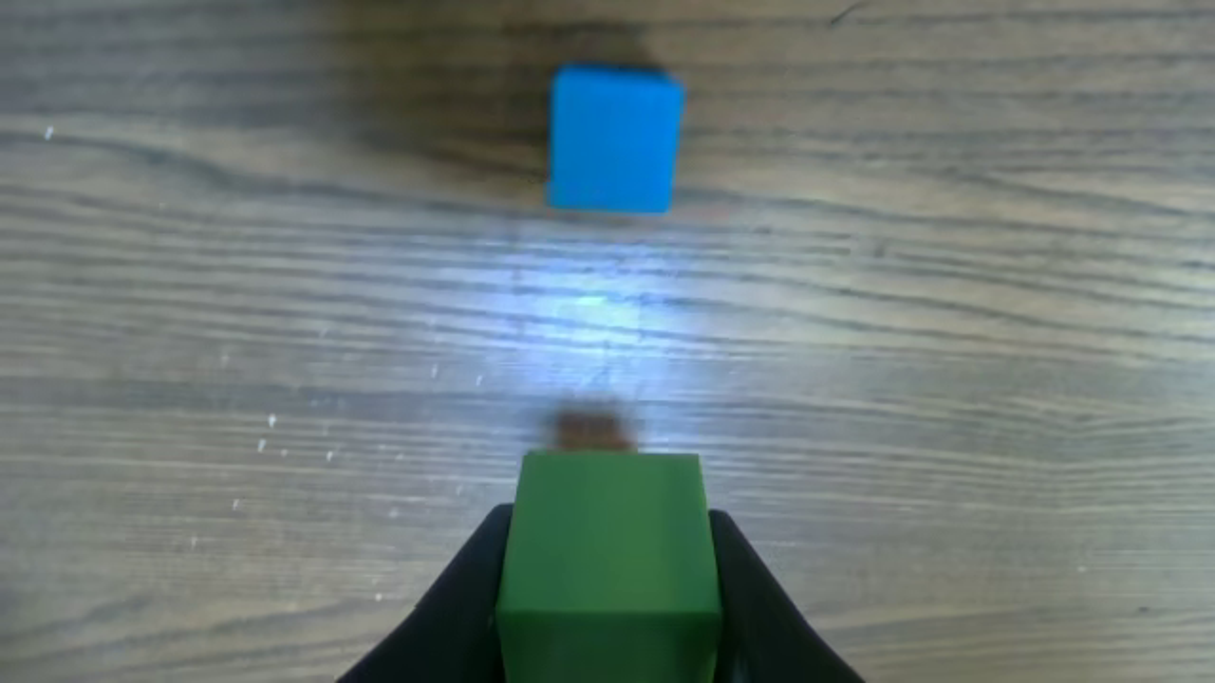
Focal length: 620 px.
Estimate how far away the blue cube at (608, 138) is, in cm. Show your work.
Physical size ≈ 2.6 cm
Opposite edges: (549, 134), (678, 144)
Size in pixels = √((678 - 549)² + (144 - 134)²) = 129 px
Depth = focal length × physical size / size in pixels = 620 × 2.6 / 129 = 12.5 cm
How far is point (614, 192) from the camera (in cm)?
13.1
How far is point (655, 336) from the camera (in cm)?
17.9
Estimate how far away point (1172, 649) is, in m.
0.26
